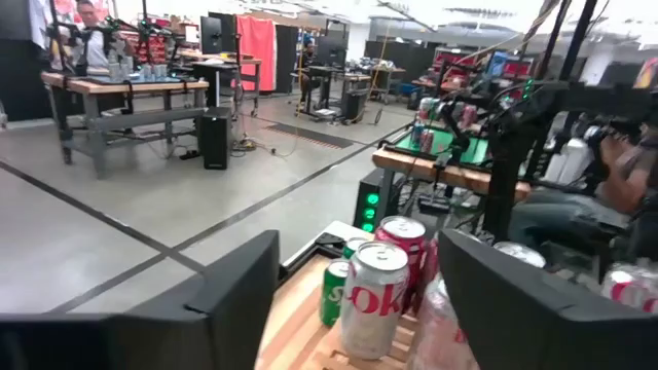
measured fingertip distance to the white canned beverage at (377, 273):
9.2 in
